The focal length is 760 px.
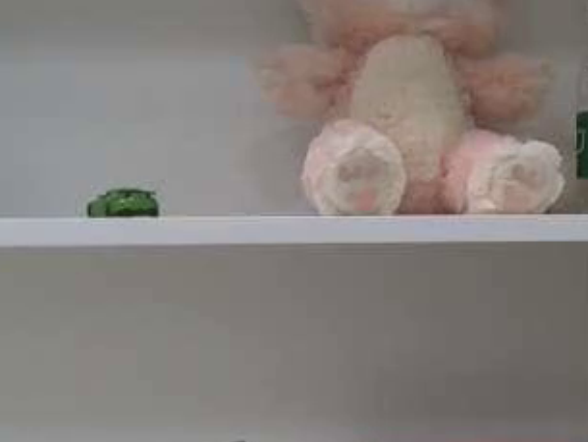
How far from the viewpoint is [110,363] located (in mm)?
765

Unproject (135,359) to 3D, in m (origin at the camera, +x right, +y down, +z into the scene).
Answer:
(-0.154, 0.138, 0.763)

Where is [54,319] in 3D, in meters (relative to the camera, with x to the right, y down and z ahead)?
(-0.231, 0.098, 0.768)

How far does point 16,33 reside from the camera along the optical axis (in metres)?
0.771

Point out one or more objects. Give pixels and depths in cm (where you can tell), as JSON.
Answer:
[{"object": "tiny green toy car", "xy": [122, 203]}, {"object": "pink plush bear", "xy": [409, 80], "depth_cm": 63.0}]

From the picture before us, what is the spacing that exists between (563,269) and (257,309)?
31.1 cm

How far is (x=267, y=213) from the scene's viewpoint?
75.9 cm

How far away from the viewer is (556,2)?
0.742 meters

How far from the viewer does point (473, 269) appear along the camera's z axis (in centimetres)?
74.8

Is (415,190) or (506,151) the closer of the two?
(506,151)

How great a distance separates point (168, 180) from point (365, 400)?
0.955 feet

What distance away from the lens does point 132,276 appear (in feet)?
2.507

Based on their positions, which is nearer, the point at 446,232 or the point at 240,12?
the point at 446,232

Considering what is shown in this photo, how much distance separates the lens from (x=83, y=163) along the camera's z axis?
768 millimetres

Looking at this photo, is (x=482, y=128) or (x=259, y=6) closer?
(x=482, y=128)

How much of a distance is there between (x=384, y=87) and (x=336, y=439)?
352 millimetres

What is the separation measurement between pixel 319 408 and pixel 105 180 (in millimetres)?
306

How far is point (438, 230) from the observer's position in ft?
1.660
